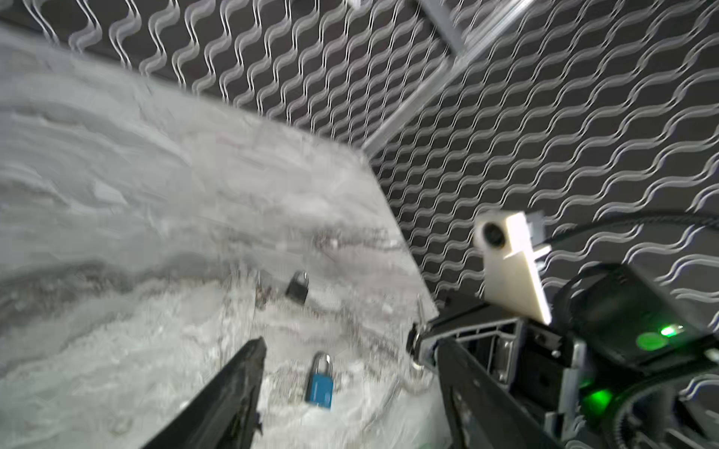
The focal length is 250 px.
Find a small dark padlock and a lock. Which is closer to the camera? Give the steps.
Small dark padlock: at (298, 286), depth ~ 41.0 cm
Lock: at (320, 385), depth ~ 35.1 cm
Depths: 35.1 < 41.0
Closer to the camera: lock
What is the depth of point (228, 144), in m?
0.470
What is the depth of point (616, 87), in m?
0.487
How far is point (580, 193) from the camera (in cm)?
51.8
